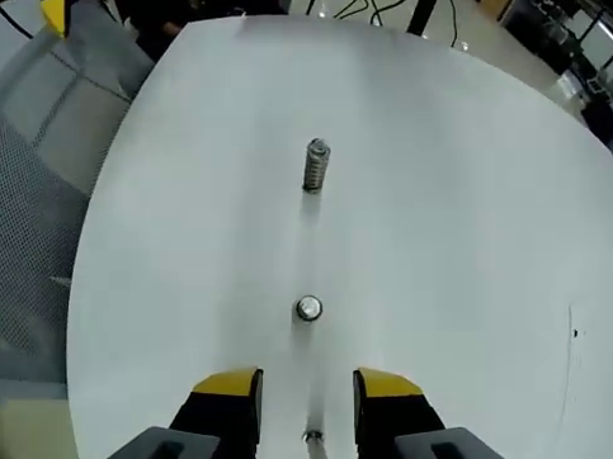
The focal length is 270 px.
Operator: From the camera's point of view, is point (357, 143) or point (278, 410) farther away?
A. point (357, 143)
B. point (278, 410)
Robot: A
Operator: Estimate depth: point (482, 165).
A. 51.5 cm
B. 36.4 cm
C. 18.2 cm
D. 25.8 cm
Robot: D
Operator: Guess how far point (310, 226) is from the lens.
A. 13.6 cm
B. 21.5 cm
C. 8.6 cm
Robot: B
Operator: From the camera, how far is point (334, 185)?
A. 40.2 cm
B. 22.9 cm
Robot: B
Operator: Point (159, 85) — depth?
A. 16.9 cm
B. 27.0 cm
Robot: B
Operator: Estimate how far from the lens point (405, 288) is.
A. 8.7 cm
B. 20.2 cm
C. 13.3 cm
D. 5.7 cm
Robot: B
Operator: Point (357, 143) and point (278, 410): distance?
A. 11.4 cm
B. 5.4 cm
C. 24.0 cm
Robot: C
